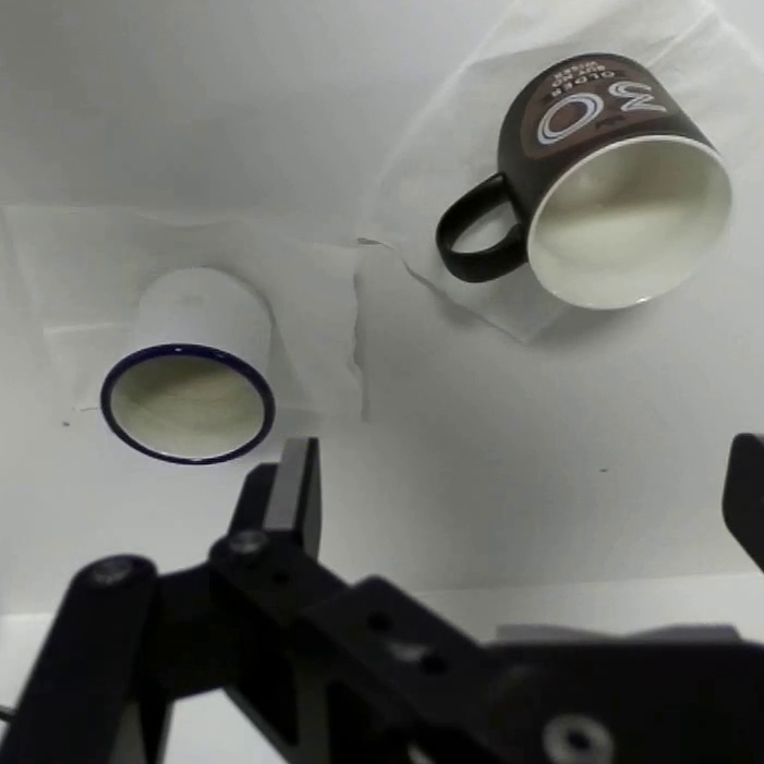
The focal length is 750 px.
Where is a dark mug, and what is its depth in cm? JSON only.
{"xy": [614, 182], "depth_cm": 40.4}
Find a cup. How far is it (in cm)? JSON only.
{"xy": [188, 400], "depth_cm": 44.7}
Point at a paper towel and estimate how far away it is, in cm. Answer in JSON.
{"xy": [652, 21], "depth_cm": 35.2}
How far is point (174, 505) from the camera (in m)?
0.593
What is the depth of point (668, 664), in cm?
8.3
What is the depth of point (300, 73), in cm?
36.2
